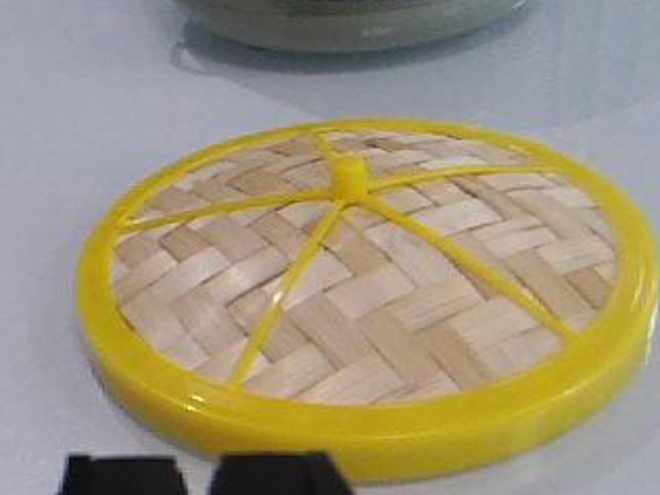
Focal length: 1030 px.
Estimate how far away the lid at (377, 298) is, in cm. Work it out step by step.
Physical size ~ 20.8 cm
Endpoints: (78, 298), (656, 298)
Size in pixels = 656 - 78 = 578 px
Distance from the camera = focal length * physical size / size in pixels = 1030 * 20.8 / 578 = 37.1 cm
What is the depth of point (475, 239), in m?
0.38
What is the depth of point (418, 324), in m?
0.34
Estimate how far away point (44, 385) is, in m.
0.38
